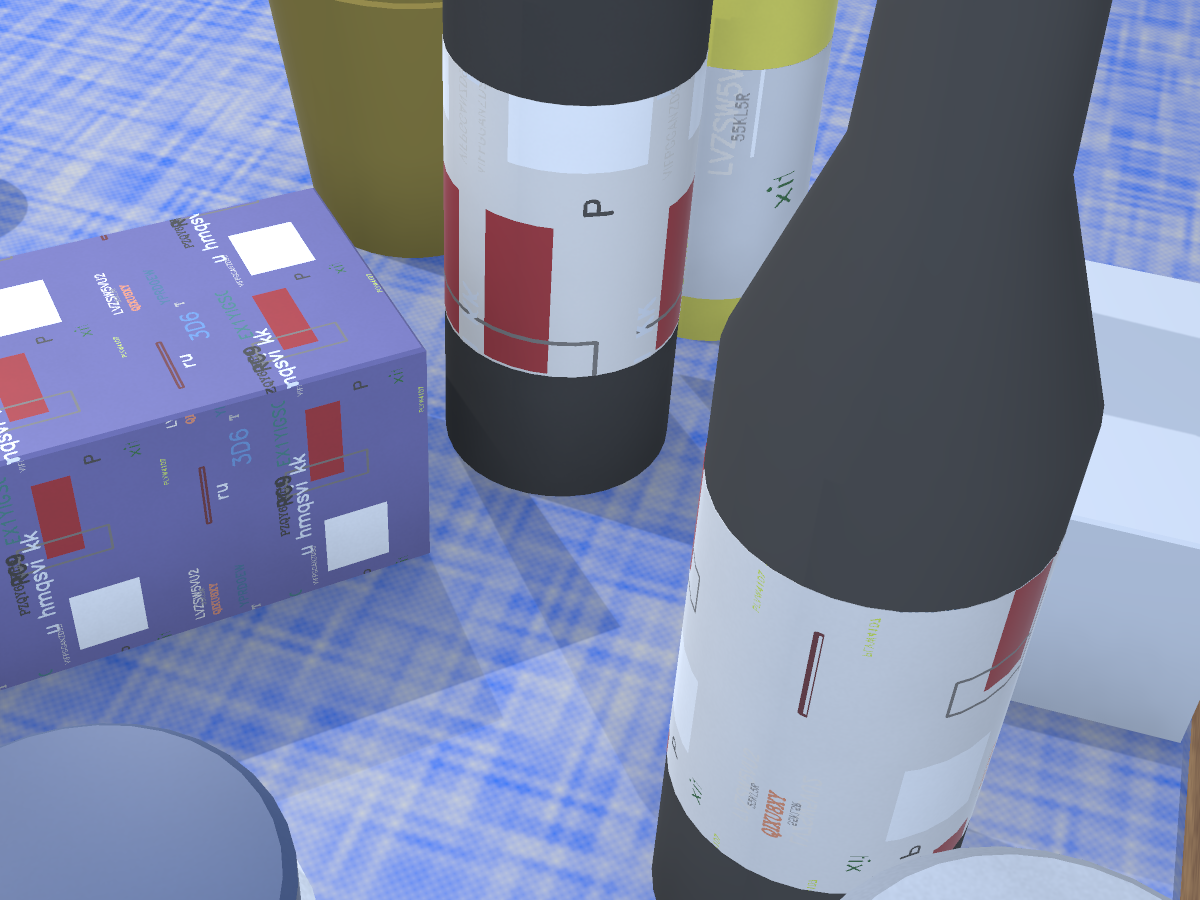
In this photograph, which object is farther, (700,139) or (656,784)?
(700,139)

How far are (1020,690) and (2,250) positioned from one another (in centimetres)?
31.8

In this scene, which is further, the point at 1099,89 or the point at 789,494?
the point at 1099,89

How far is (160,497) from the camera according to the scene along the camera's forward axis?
370 mm

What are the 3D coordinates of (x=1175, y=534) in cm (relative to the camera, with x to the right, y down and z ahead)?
(12.0, 1.8, 35.5)

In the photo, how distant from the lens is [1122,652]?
37.8 cm

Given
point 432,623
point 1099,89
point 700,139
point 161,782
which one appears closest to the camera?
point 161,782

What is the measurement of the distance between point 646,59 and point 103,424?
0.449ft

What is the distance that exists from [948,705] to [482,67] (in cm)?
17.3

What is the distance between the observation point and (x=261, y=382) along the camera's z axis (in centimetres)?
36.7

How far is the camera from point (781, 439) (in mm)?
250

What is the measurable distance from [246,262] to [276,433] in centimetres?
4.9

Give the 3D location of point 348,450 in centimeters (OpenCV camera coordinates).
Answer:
(-5.7, 0.0, 38.7)

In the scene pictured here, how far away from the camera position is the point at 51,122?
56.0 centimetres

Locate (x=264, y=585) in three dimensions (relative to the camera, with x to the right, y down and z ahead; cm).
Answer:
(-7.9, 3.2, 40.2)

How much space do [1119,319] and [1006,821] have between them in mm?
124

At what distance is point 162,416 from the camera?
35.7 cm

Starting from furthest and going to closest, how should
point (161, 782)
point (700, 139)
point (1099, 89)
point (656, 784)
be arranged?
point (1099, 89), point (700, 139), point (656, 784), point (161, 782)

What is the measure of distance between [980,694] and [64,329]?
0.707ft

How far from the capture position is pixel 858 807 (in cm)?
29.2

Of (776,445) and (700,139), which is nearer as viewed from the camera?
(776,445)

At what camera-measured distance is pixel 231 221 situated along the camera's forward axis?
411 millimetres

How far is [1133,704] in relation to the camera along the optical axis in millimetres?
387
